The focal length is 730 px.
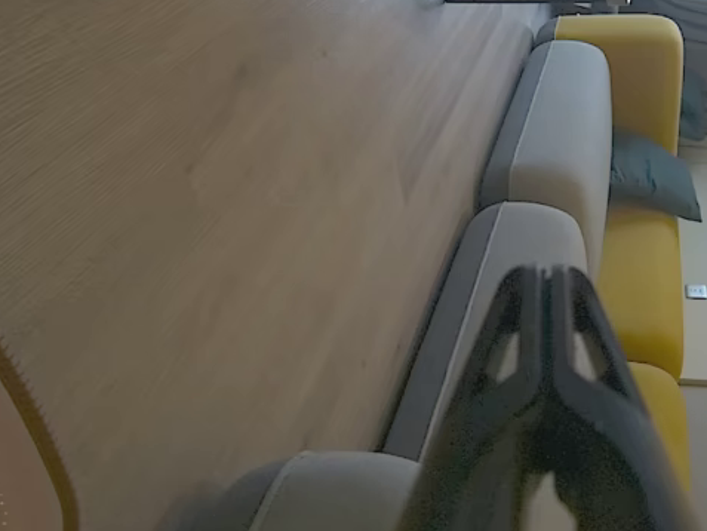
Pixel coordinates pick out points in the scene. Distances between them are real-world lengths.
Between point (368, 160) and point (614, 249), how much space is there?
136.3 cm

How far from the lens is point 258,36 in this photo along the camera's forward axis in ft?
3.218

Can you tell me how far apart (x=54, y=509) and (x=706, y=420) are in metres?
2.109

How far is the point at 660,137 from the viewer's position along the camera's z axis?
272.0 centimetres

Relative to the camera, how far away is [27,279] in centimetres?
68.7

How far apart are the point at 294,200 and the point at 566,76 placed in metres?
1.594

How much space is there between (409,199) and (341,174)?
0.327 meters

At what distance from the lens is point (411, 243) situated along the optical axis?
1.560m

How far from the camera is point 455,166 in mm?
1827

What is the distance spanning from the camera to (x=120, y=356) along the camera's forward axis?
79.3 centimetres

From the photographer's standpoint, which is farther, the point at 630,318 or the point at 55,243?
the point at 630,318

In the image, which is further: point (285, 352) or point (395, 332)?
point (395, 332)

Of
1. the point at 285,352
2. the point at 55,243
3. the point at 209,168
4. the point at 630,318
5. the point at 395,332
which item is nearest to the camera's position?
the point at 55,243

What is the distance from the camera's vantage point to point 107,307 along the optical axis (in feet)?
2.539

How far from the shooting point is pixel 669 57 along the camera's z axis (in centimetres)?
255.7

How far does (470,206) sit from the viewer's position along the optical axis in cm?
197.5

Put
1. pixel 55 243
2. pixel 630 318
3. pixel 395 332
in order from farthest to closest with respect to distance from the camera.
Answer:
pixel 630 318, pixel 395 332, pixel 55 243

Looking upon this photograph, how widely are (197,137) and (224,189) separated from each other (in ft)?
0.260

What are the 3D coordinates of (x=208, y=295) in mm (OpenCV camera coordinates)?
(-161, 31, 917)

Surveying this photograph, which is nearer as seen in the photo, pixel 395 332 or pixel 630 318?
pixel 395 332

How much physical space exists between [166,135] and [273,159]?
0.218m

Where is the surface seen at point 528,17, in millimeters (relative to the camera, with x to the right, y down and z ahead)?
(643, -960, 2663)

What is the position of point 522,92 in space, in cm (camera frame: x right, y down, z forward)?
(53.7, -57.4, 232.0)
